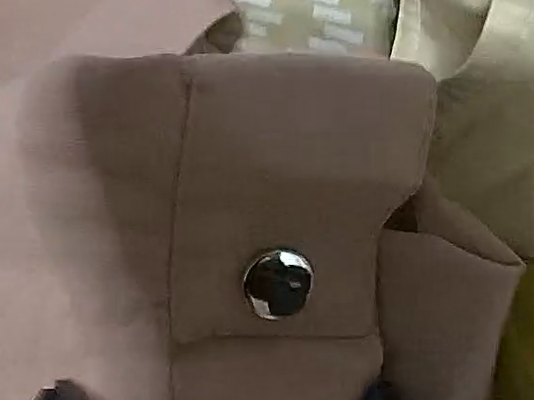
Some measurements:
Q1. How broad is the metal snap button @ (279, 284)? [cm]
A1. 1.3

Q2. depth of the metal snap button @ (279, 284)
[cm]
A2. 10.8

